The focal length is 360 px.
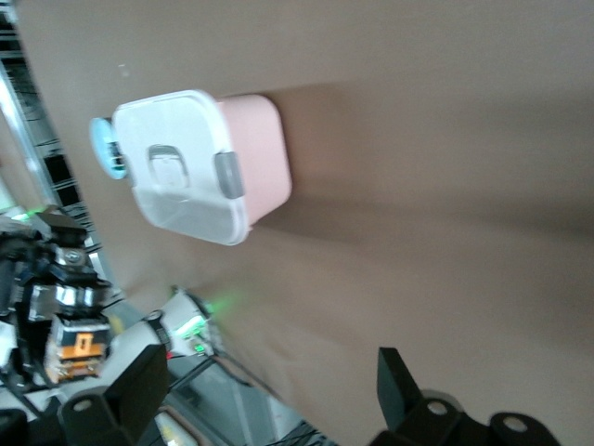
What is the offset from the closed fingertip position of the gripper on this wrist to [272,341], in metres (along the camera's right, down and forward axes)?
(-0.056, 0.232, 0.731)

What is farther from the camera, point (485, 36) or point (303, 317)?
point (303, 317)

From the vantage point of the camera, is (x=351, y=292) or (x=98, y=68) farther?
(x=98, y=68)

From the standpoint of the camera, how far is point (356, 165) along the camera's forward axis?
0.538 meters

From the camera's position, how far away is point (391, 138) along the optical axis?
1.597ft

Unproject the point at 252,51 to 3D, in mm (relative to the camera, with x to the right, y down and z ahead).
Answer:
(-76, -283, 585)

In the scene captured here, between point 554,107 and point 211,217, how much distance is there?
45.6 cm

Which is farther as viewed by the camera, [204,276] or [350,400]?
[204,276]

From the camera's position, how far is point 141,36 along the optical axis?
77.2 centimetres

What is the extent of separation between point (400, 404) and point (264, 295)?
74.0 centimetres

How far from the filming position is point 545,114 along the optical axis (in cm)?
36.6

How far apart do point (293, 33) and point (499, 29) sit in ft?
0.912

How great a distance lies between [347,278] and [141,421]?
1.744 feet

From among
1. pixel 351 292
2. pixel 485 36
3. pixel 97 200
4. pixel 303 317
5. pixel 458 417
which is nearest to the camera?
pixel 458 417

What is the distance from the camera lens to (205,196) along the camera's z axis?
0.548 m

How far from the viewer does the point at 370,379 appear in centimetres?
70.1

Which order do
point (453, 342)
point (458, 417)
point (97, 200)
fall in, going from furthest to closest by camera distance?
point (97, 200) > point (453, 342) > point (458, 417)

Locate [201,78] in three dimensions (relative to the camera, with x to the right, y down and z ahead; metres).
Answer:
(-0.189, -0.283, 0.693)

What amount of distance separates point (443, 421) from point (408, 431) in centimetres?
1.1

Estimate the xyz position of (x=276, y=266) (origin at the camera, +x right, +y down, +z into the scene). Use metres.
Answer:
(-0.049, 0.089, 0.765)

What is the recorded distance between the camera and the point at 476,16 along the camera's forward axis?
0.373m

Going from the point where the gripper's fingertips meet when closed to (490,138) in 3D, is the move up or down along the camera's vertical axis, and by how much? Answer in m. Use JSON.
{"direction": "up", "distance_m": 0.157}

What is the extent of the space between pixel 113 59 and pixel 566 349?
1.067m

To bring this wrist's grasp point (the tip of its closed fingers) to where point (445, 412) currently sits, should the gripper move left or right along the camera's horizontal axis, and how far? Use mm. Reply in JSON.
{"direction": "right", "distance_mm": 53}

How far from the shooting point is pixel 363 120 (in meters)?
0.504

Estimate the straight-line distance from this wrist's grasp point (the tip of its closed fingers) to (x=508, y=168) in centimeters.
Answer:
36.9

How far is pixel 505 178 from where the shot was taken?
16.24 inches
